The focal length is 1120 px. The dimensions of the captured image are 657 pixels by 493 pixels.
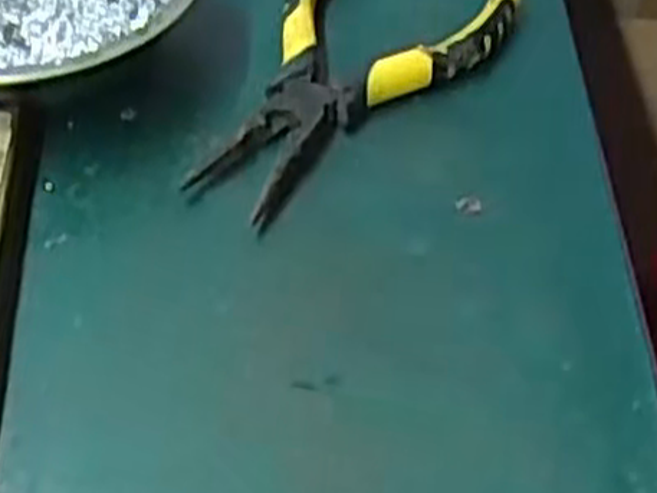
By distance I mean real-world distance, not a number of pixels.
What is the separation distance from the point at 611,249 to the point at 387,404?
3.73 inches

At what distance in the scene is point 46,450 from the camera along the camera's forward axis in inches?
12.35

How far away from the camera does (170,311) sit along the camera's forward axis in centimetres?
35.2

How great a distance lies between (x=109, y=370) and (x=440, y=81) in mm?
164

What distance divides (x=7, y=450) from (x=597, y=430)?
0.168m

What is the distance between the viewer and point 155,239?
0.368m

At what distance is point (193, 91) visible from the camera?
414 mm

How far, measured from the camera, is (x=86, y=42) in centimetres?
40.6

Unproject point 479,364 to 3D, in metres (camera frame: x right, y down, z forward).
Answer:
(0.045, 0.035, 0.341)

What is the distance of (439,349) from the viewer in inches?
13.55

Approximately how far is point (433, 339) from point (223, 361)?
6.5 centimetres

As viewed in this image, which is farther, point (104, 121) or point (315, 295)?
point (104, 121)

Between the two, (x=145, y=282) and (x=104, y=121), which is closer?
(x=145, y=282)

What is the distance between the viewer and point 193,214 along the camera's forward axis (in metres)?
0.375

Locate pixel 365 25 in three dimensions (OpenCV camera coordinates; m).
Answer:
(0.015, -0.088, 0.444)

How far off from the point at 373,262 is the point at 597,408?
0.084m

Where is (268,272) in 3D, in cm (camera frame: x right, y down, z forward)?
(-2.0, 0.8, 36.3)

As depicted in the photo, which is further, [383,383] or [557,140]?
[557,140]

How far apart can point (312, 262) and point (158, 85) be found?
0.098m

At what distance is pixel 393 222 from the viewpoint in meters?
0.377

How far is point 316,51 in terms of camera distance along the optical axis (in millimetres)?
411
